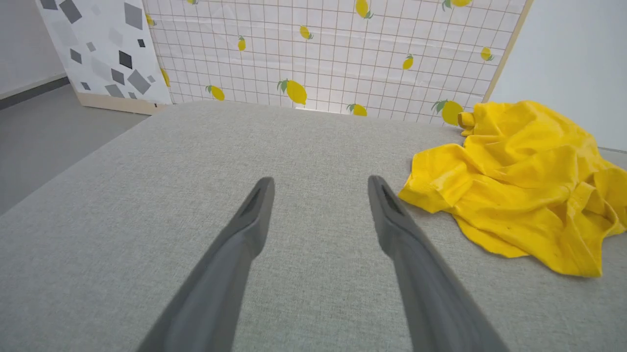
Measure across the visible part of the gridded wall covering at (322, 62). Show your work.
Actual size ≈ 123.0 cm
Endpoints: (159, 62), (500, 62)
Size in pixels = 500 - 159 = 341 px
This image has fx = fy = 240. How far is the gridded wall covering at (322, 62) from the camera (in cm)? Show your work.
Distance = focal length × actual size / size in pixels = 240 × 123.0 / 341 = 86.6 cm
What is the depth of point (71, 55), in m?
0.984
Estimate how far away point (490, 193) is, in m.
0.240
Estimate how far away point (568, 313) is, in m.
0.162
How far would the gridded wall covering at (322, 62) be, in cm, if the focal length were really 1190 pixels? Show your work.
Distance = focal length × actual size / size in pixels = 1190 × 123.0 / 341 = 429.2 cm
